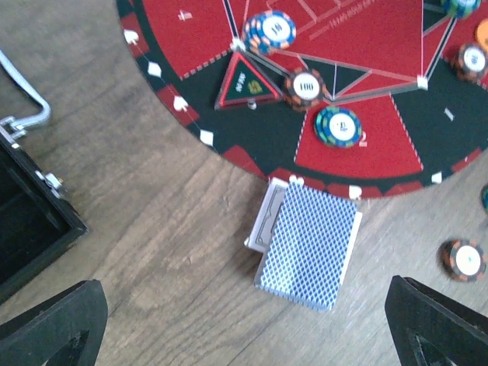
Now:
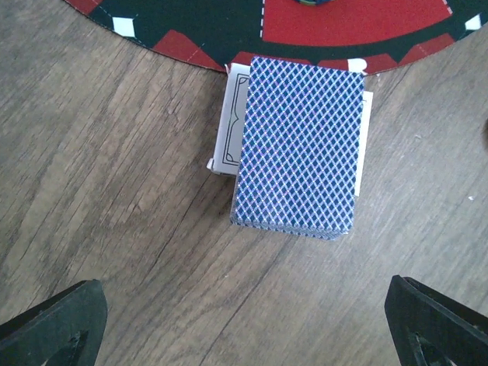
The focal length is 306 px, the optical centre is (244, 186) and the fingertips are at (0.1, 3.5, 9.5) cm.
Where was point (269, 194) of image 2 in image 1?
[284, 271]
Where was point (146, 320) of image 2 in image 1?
[176, 344]
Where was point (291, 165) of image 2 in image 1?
[301, 255]
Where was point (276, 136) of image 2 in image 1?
[294, 234]
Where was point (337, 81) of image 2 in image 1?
[339, 206]
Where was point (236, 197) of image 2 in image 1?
[262, 269]
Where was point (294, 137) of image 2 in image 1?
[306, 237]
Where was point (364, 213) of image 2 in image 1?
[345, 296]
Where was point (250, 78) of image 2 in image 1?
[285, 194]
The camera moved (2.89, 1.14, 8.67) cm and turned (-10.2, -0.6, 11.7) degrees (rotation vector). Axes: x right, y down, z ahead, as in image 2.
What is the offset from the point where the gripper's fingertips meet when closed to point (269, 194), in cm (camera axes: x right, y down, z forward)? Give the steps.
Match in image 1: (284, 271)
Lens distortion: small
With the camera's turn undone = (284, 271) rotated by (10.2, 0.6, -11.7) degrees = (297, 205)
Disparity in x = 297 - 269 = 28 px
Pixels from centre = 297 - 244 = 53 px
Depth = (focal length × move right - pixels from centre × move ahead) / disparity = (306 × 2.89 - 53 × 8.67) / 28 = (884.34 - 459.51) / 28 = 424.83 / 28 = 15.2 cm
Right of the camera = (x - centre x) × depth / focal length = (269 - 244) × 15.2 / 306 = 1.2 cm
Down from the camera = (y - centre y) × depth / focal length = (194 - 186) × 15.2 / 306 = 0.4 cm
From the fingertips = (right, down, depth) - fingertips = (1.2, 0.4, 15.2) - (0.1, 3.5, 9.5) = (1.1, -3.1, 5.7) cm
Between the fingers? no
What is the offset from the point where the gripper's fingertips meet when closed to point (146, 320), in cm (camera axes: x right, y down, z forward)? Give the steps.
Match in image 1: (176, 344)
Lens distortion: small
With the camera's turn undone = (176, 344) rotated by (10.2, 0.6, -11.7) degrees = (210, 289)
Disparity in x = 210 - 146 = 64 px
Pixels from centre = 210 - 244 = -34 px
Depth = (focal length × move right - pixels from centre × move ahead) / disparity = (306 × 2.89 - (-34) × 8.67) / 64 = (884.34 - (-294.78)) / 64 = 1179.12 / 64 = 18.4 cm
Right of the camera = (x - centre x) × depth / focal length = (146 - 244) × 18.4 / 306 = -5.9 cm
Down from the camera = (y - centre y) × depth / focal length = (320 - 186) × 18.4 / 306 = 8.1 cm
From the fingertips = (right, down, depth) - fingertips = (-5.9, 8.1, 18.4) - (0.1, 3.5, 9.5) = (-6.0, 4.6, 8.9) cm
Between the fingers? no
